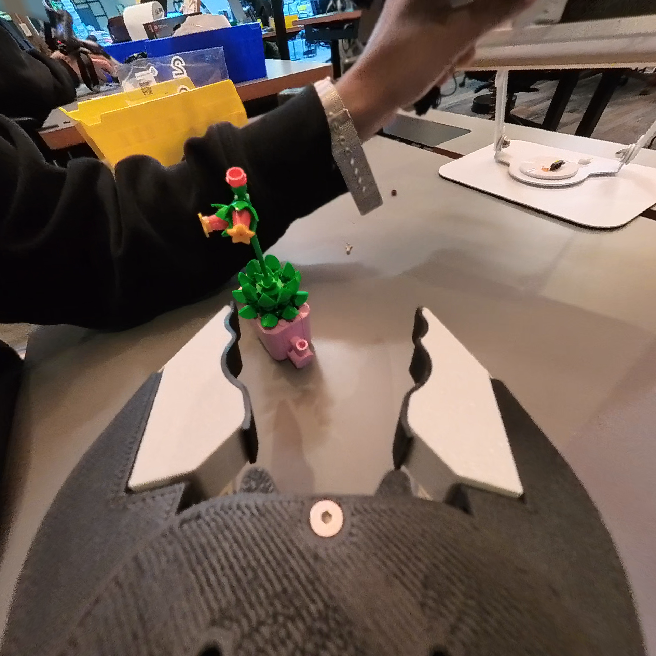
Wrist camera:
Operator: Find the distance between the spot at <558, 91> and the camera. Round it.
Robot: 146 cm
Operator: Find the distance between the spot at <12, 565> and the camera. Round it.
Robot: 15 cm
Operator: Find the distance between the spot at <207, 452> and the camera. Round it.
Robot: 6 cm
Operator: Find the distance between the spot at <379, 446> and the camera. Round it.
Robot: 17 cm
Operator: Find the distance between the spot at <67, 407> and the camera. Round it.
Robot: 21 cm
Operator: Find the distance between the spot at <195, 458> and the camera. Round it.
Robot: 6 cm
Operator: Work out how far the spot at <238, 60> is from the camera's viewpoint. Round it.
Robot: 73 cm
